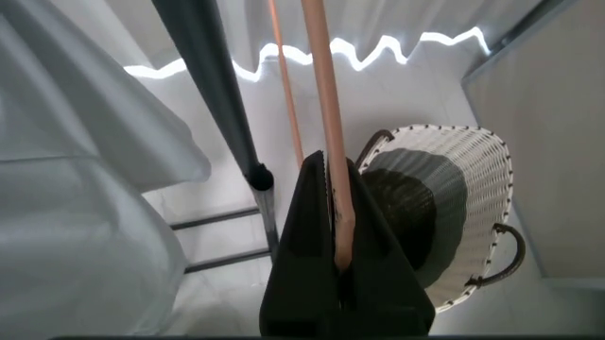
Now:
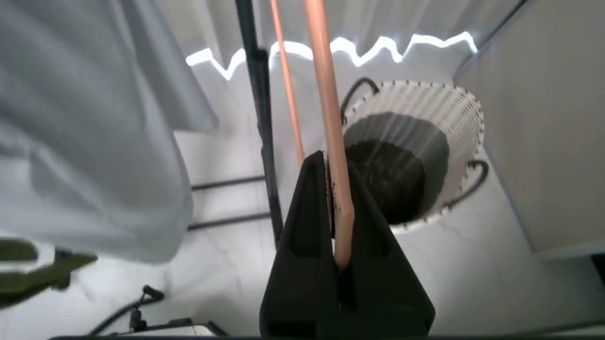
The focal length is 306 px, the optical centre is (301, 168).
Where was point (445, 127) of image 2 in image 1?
[463, 164]
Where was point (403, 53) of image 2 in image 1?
[408, 55]
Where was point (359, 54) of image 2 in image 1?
[360, 58]
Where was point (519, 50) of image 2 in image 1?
[541, 61]
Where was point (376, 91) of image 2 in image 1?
[392, 138]
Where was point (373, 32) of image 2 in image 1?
[376, 34]
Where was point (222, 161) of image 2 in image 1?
[212, 192]
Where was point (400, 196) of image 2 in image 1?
[408, 225]
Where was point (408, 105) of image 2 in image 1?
[423, 143]
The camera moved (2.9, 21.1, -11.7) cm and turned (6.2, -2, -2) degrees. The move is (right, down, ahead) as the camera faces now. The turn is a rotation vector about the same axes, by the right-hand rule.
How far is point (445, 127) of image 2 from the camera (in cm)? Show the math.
Same point in image 1: (463, 164)
Lens distortion: small
Without the rotation = (463, 164) rotated by (-6.2, 2, 2) degrees = (477, 203)
Shift in y = 203 − 127 = 76 px
Pixels from centre = 203 − 168 = 35 px
Depth = (focal length × move down − pixels from centre × move ahead) / shift = (306 × 21.1 − 35 × (-11.7)) / 76 = (6456.6 − (-409.5)) / 76 = 6866.1 / 76 = 90.3 cm
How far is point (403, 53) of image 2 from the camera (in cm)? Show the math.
Same point in image 1: (408, 55)
Lens distortion: small
Without the rotation = (408, 55) rotated by (-6.2, 2, 2) degrees = (420, 94)
Shift in y = 94 − 53 = 41 px
Pixels from centre = 94 − 168 = -74 px
Depth = (focal length × move down − pixels from centre × move ahead) / shift = (306 × 21.1 − (-74) × (-11.7)) / 41 = (6456.6 − 865.8) / 41 = 5590.8 / 41 = 136.4 cm
